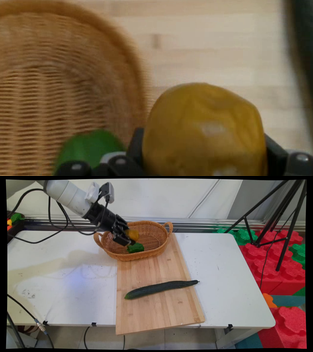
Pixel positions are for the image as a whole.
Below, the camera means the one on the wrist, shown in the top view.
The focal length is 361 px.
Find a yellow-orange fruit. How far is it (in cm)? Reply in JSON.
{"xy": [203, 140], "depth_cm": 13.5}
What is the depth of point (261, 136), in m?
0.146
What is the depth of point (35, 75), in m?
0.416
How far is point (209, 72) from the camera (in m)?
0.417
